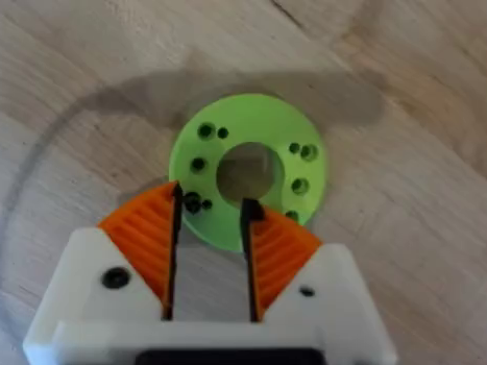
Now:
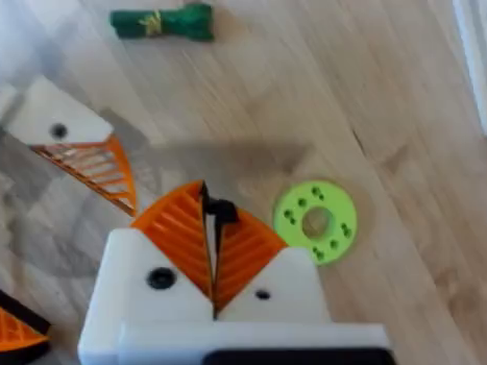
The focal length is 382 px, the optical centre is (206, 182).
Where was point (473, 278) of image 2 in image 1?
out of view
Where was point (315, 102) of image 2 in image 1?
out of view
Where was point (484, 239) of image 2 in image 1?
out of view
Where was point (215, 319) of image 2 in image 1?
on the gripper
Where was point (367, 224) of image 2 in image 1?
[358, 153]
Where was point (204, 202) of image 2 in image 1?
on the gripper
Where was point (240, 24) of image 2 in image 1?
out of view
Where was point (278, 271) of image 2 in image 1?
moved
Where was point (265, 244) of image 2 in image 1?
on the gripper
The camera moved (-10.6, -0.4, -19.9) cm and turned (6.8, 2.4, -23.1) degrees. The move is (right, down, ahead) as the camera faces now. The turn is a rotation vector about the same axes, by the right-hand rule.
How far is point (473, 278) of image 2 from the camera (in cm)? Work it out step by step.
In image 1: out of view, so can't triangulate
Estimated depth ≈ 44.8 cm
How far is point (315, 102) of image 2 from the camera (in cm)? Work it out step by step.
In image 1: out of view, so can't triangulate
Estimated depth ≈ 41.2 cm
